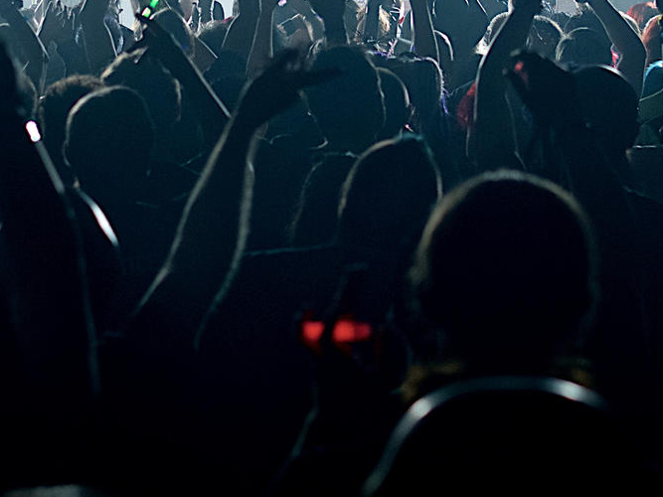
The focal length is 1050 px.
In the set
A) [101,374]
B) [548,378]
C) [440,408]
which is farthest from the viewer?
[101,374]

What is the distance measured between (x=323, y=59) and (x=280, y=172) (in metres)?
0.37

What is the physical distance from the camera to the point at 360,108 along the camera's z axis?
292cm

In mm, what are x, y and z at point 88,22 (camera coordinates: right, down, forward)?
(-1084, -1007, 4581)

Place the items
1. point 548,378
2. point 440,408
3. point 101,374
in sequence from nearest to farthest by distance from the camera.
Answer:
point 440,408 → point 548,378 → point 101,374

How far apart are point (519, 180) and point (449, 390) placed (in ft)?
1.29

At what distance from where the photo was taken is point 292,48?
7.45 feet

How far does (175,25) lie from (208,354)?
333cm

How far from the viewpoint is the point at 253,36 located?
479cm

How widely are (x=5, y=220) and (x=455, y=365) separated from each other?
0.86m

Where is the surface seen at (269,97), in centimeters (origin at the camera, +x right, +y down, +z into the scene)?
(-13, -32, 222)

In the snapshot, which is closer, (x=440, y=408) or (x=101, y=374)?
(x=440, y=408)

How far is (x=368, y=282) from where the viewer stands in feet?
7.30

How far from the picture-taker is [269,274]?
2232 millimetres

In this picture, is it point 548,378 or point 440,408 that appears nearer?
point 440,408

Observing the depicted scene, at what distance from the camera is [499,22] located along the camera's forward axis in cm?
528

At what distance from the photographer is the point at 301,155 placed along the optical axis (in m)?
3.19

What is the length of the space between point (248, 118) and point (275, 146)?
0.96 m

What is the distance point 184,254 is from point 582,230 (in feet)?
3.54

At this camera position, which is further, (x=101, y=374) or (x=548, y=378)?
(x=101, y=374)

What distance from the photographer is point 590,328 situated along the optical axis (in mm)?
1933

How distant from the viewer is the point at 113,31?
5.86 meters

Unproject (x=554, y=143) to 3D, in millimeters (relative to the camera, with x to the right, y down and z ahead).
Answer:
(492, -234, 2334)
